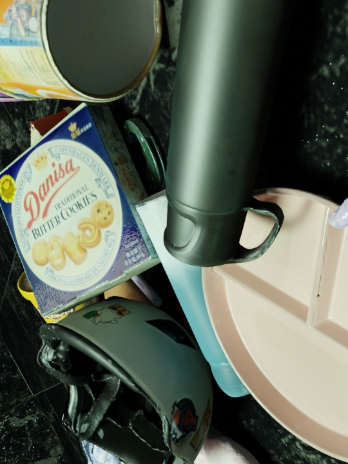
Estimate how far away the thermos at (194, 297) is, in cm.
58.4
